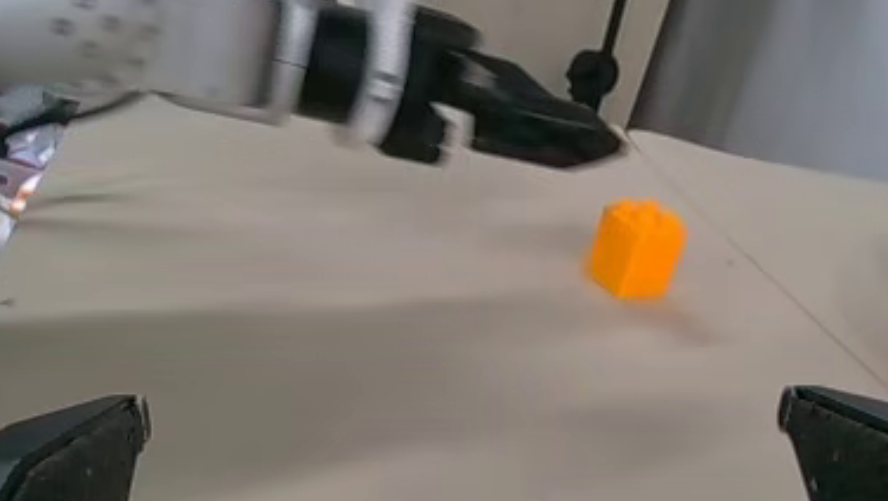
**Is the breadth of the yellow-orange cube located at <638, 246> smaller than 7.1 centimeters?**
yes

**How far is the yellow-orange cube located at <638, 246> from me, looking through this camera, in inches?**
18.5

